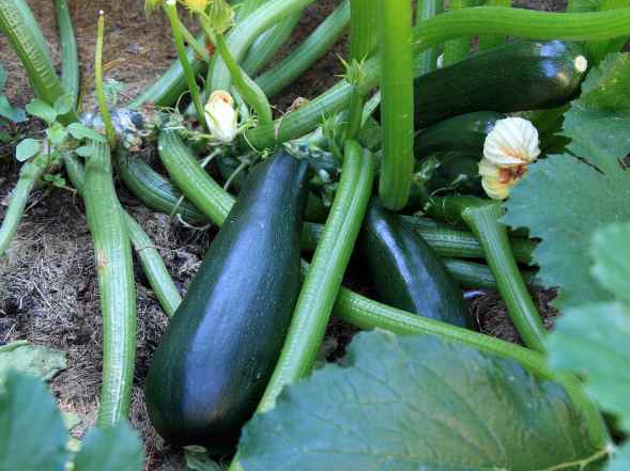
The object referred to as the cream colored squash blossom at (507, 155) is roughly 6.7 centimeters long.
The object referred to as the dark green zucchini at (233, 315) is roughly 22.2 centimeters long.
The dark green zucchini at (233, 315) lies at roughly 93.2 centimeters from the camera.
Seen from the camera, the thick green stalk at (111, 285) lies at a depth of 98.8 centimeters.
The estimated width of the cream colored squash blossom at (507, 155) is 3.8 centimeters.
To grasp the leaf stem at (324, 275), the gripper must open about 2.5 centimeters.
Width-wise, the thick green stalk at (111, 285) comes in at 2.5 centimeters.
Width-wise, the dark green zucchini at (233, 315) comes in at 7.6 centimeters.
